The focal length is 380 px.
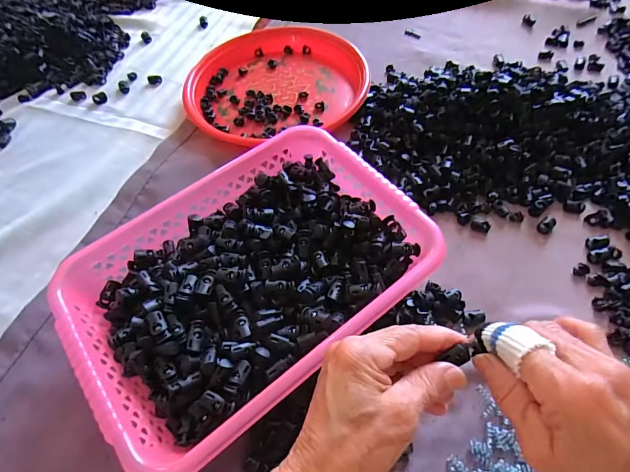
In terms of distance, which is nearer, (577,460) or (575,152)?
(577,460)

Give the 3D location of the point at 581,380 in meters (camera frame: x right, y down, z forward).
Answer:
(0.126, 0.068, 0.181)

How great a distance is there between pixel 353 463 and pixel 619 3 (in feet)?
2.671

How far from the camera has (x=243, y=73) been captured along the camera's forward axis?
591 mm

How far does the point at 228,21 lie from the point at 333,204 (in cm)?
47.0

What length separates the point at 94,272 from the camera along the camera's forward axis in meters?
0.359

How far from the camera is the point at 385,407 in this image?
20.3 cm

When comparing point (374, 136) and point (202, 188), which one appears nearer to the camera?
point (202, 188)

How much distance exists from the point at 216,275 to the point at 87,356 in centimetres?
11.7

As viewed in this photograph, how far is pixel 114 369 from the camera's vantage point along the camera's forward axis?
31.7 cm

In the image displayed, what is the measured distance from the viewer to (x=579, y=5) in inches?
25.04

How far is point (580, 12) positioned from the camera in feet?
2.071

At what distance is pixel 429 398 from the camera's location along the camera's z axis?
22.0 cm

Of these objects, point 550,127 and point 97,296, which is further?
point 550,127

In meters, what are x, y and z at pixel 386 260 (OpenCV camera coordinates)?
(0.068, 0.023, 0.364)

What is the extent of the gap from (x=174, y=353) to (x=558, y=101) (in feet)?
1.669

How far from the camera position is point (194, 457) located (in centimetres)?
26.3

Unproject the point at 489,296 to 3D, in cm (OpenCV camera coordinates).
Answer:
(17.7, 6.2, 38.9)

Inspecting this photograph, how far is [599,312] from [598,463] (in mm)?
261

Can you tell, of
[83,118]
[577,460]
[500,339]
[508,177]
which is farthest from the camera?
[83,118]

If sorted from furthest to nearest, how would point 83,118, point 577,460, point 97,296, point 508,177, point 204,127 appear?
point 83,118 > point 204,127 > point 508,177 > point 97,296 > point 577,460

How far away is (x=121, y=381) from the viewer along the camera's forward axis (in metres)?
0.313

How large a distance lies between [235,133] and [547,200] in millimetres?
387
